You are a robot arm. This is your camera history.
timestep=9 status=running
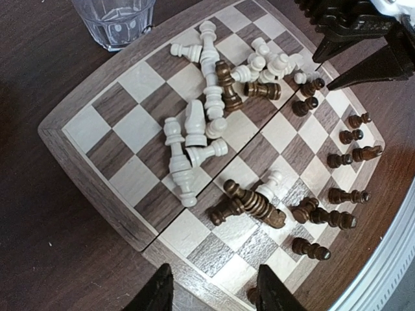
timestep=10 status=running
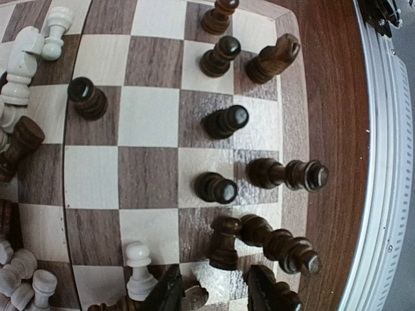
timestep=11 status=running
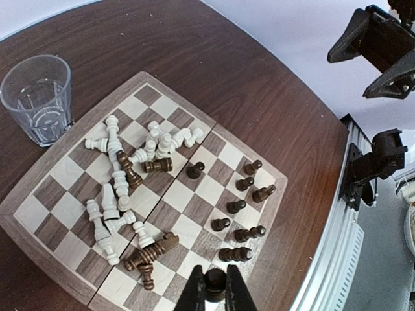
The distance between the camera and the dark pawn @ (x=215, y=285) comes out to 9.2 cm.
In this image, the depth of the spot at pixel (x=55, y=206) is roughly 18.6 cm.
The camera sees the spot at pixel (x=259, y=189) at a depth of 28.2 cm.
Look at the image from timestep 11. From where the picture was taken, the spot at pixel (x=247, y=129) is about 37.5 cm away.
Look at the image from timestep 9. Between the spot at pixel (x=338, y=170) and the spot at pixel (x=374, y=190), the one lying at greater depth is the spot at pixel (x=374, y=190).
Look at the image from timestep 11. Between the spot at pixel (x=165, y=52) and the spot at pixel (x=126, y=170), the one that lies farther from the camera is the spot at pixel (x=165, y=52).
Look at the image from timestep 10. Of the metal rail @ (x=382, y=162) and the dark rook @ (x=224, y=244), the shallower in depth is the dark rook.
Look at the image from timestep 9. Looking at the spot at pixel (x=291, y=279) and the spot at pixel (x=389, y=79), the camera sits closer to the spot at pixel (x=389, y=79).
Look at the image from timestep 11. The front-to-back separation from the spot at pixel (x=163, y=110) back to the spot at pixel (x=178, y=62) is 9.1 cm.
